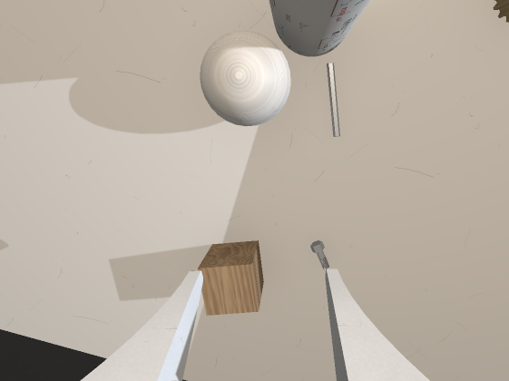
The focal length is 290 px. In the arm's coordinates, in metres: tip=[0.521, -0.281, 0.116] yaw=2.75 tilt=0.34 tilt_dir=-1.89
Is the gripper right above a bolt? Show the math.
Bolt: at (318, 249)
Going straight down, the gripper lands at: (277, 200)
Error right in the picture ≈ 0.033 m
Error up in the picture ≈ -0.039 m
Picture right, in the arm's axes = (cos(yaw), sin(yaw)) = (cos(2.75), sin(2.75)) = (-0.924, 0.382)
Picture up, in the arm's axes = (-sin(yaw), cos(yaw)) = (-0.382, -0.924)
Move = error right × picture right + error up × picture up = 0.033 × (-0.924, 0.382) + (-0.039) × (-0.382, -0.924) = (-0.016, 0.049) m
Goal = tip + move = (0.521, -0.281) + (-0.016, 0.049) = (0.505, -0.232) m
Length of the move = √((-0.016)² + 0.049²) = 0.052 m
Lined up (within 0.02 m)? 0.052 ≥ 0.02, so no
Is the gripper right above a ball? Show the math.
Ball: at (245, 78)
Going straight down, the gripper lands at: (277, 200)
Error right in the picture ≈ -0.013 m
Error up in the picture ≈ 0.087 m
Picture right, in the arm's axes = (cos(yaw), sin(yaw)) = (cos(2.75), sin(2.75)) = (-0.924, 0.382)
Picture up, in the arm's axes = (-sin(yaw), cos(yaw)) = (-0.382, -0.924)
Move = error right × picture right + error up × picture up = -0.013 × (-0.924, 0.382) + 0.087 × (-0.382, -0.924) = (-0.021, -0.085) m
Goal = tip + move = (0.521, -0.281) + (-0.021, -0.085) = (0.500, -0.366) m
Length of the move = √((-0.021)² + (-0.085)²) = 0.088 m
Lined up (within 0.02 m)? 0.088 ≥ 0.02, so no
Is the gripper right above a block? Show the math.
Block: at (232, 278)
Going straight down, the gripper lands at: (277, 200)
Error right in the picture ≈ -0.031 m
Error up in the picture ≈ -0.046 m
Picture right, in the arm's axes = (cos(yaw), sin(yaw)) = (cos(2.75), sin(2.75)) = (-0.924, 0.382)
Picture up, in the arm's axes = (-sin(yaw), cos(yaw)) = (-0.382, -0.924)
Move = error right × picture right + error up × picture up = -0.031 × (-0.924, 0.382) + (-0.046) × (-0.382, -0.924) = (0.046, 0.031) m
Goal = tip + move = (0.521, -0.281) + (0.046, 0.031) = (0.567, -0.250) m
Length of the move = √(0.046² + 0.031²) = 0.055 m
Lined up (within 0.02 m)? 0.055 ≥ 0.02, so no
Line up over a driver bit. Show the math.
Driver bit: at (333, 99)
Going straight down, the gripper lands at: (277, 200)
Error right in the picture ≈ 0.043 m
Error up in the picture ≈ 0.077 m
Picture right, in the arm's axes = (cos(yaw), sin(yaw)) = (cos(2.75), sin(2.75)) = (-0.924, 0.382)
Picture up, in the arm's axes = (-sin(yaw), cos(yaw)) = (-0.382, -0.924)
Move = error right × picture right + error up × picture up = 0.043 × (-0.924, 0.382) + 0.077 × (-0.382, -0.924) = (-0.069, -0.055) m
Goal = tip + move = (0.521, -0.281) + (-0.069, -0.055) = (0.452, -0.336) m
Length of the move = √((-0.069)² + (-0.055)²) = 0.088 m
Lined up to begin with (within 0.02 m)? 0.088 ≥ 0.02, so no
